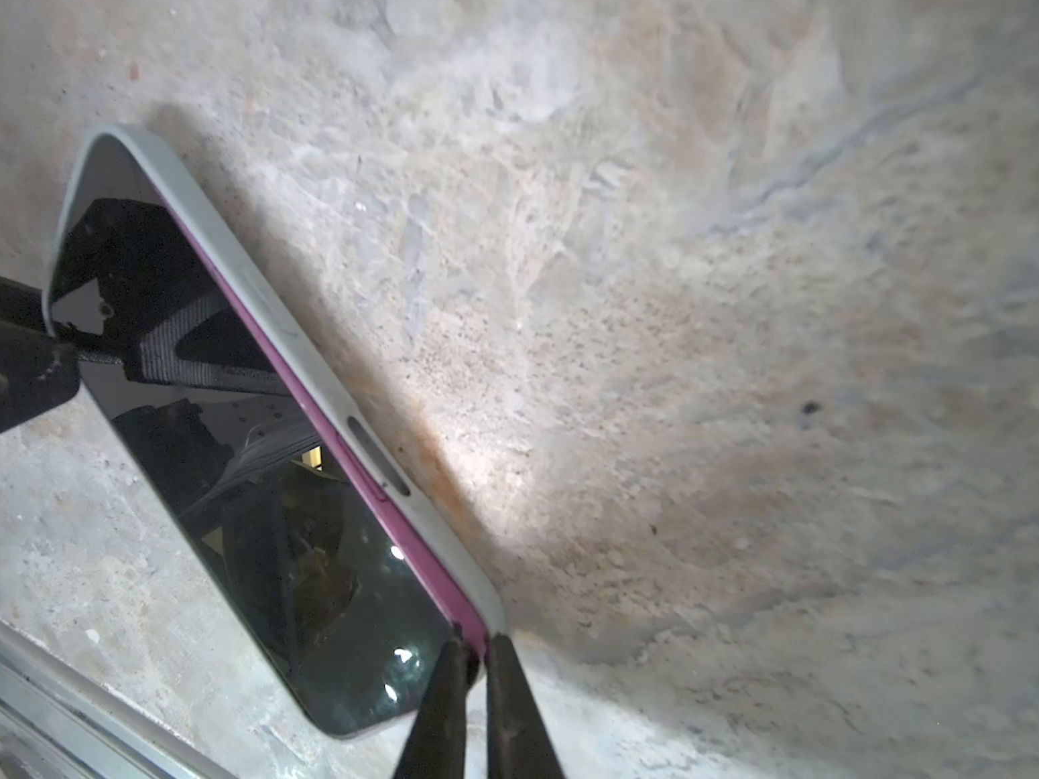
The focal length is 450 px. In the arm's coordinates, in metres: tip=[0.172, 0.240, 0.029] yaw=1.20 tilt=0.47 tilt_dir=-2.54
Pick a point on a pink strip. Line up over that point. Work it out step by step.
Pink strip: pixel (444, 590)
Going straight down, the gripper lands at: (491, 614)
Gap right in the image ≈ -0.005 m
Gap up in the image ≈ 0.014 m
Image right, in the arm's axes = (cos(yaw), sin(yaw)) = (cos(1.20), sin(1.20)) = (0.362, 0.932)
Image up, in the arm's axes = (-sin(yaw), cos(yaw)) = (-0.932, 0.362)
Move = gap right * image right + gap up * image up = -0.005 * (0.362, 0.932) + 0.014 * (-0.932, 0.362) = (-0.015, 0.000) m
New position = tip + move = (0.172, 0.240) + (-0.015, 0.000) = (0.157, 0.240) m
Distance to move = sqrt((-0.015)^2 + 0.000^2) = 0.015 m
Lined up already (within 0.02 m)? 0.015 < 0.02, so yes
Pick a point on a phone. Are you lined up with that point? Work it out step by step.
Phone: pixel (346, 573)
Going straight down, the gripper lands at: (491, 614)
Gap right in the image ≈ -0.035 m
Gap up in the image ≈ 0.008 m
Image right, in the arm's axes = (cos(yaw), sin(yaw)) = (cos(1.20), sin(1.20)) = (0.362, 0.932)
Image up, in the arm's axes = (-sin(yaw), cos(yaw)) = (-0.932, 0.362)
Move = gap right * image right + gap up * image up = -0.035 * (0.362, 0.932) + 0.008 * (-0.932, 0.362) = (-0.020, -0.030) m
New position = tip + move = (0.172, 0.240) + (-0.020, -0.030) = (0.152, 0.210) m
Distance to move = sqrt((-0.020)^2 + (-0.030)^2) = 0.036 m
Lined up (within 0.02 m)? 0.036 >= 0.02, so no
